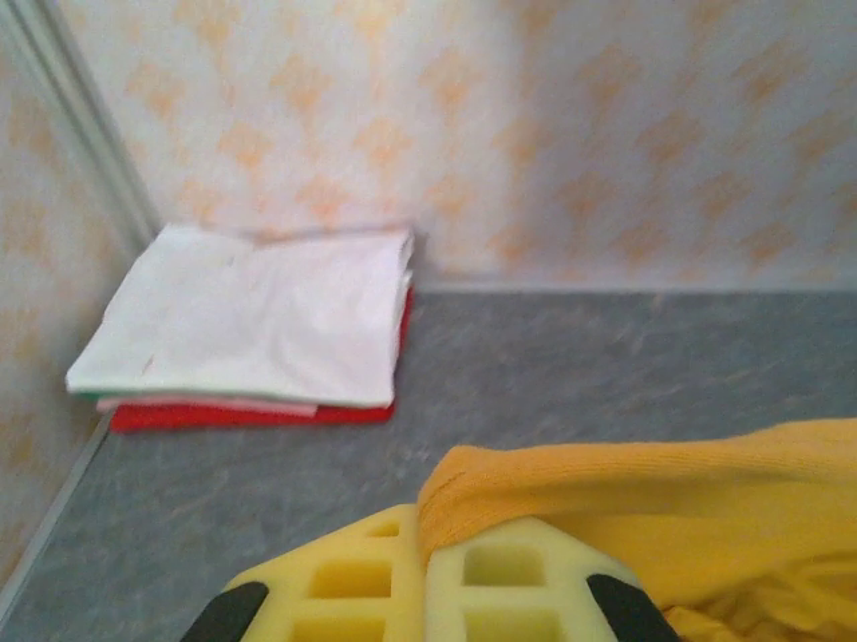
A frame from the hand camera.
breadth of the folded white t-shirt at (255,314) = 0.302 m
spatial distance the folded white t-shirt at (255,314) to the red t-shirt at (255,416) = 0.097 m
